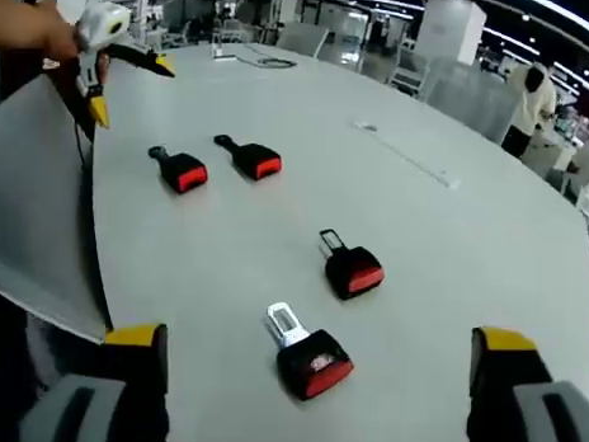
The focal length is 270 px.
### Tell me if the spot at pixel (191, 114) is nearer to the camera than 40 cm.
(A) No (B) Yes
(A) No

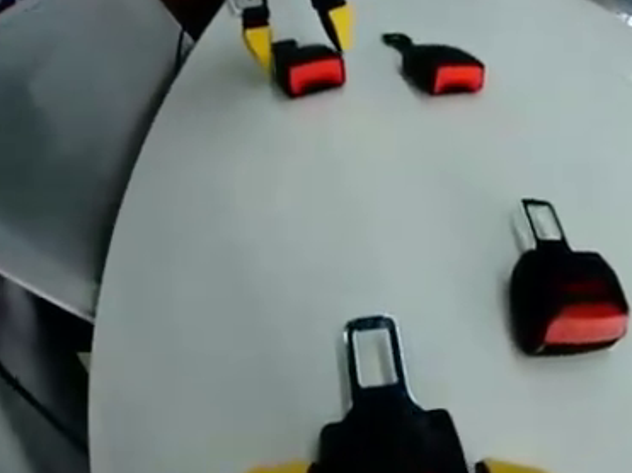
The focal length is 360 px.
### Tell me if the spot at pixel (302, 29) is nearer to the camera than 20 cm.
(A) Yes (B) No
(B) No

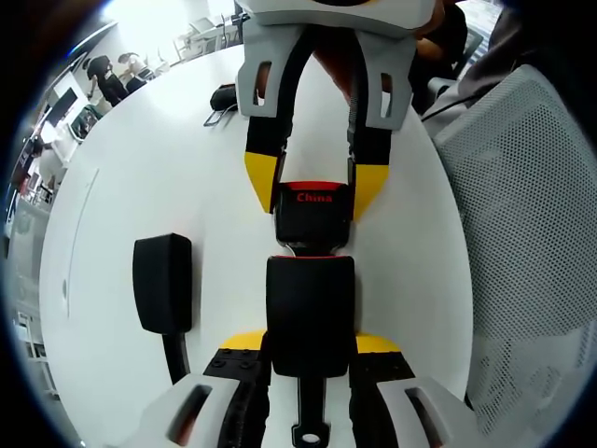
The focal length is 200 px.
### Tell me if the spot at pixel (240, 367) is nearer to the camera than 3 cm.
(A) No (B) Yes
(A) No

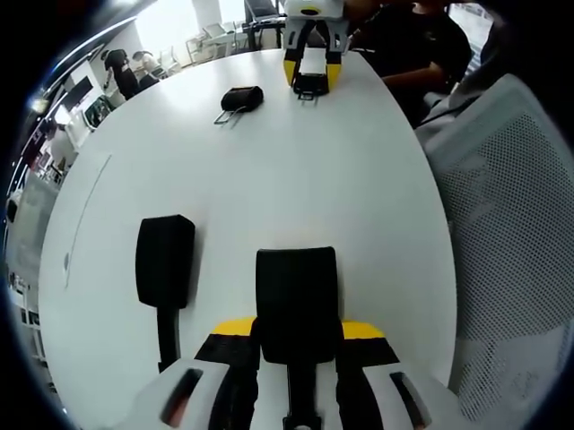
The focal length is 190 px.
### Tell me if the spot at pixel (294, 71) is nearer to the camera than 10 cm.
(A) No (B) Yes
(A) No

